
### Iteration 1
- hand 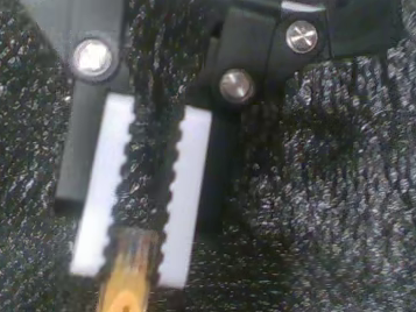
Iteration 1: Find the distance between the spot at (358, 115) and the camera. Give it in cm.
44 cm.

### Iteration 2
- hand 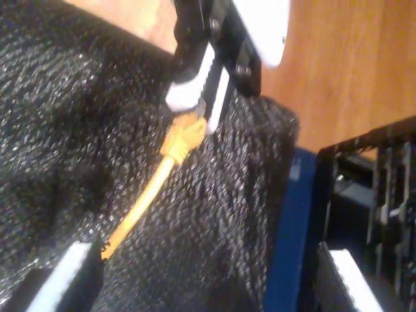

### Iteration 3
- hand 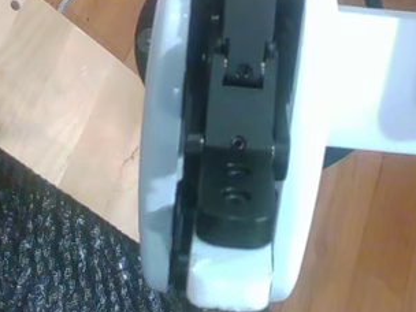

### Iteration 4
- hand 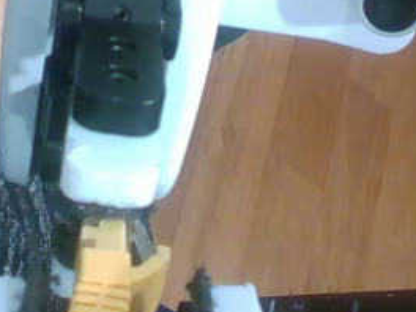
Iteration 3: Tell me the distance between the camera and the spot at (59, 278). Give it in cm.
52 cm.
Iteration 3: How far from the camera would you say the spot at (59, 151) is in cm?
66 cm.
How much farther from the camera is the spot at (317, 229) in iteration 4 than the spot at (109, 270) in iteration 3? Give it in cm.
159 cm.
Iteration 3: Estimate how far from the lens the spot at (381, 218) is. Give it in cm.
211 cm.
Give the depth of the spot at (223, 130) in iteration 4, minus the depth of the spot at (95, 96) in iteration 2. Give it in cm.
147 cm.
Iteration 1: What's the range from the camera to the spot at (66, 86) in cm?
45 cm.
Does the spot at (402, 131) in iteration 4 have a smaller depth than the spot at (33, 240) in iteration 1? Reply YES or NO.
NO.
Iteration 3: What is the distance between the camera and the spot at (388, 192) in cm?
216 cm.
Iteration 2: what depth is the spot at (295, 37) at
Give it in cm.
177 cm.
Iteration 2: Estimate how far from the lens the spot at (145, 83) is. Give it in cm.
52 cm.
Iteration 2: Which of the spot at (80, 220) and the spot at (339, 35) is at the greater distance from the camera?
The spot at (339, 35).
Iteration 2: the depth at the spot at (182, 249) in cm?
51 cm.
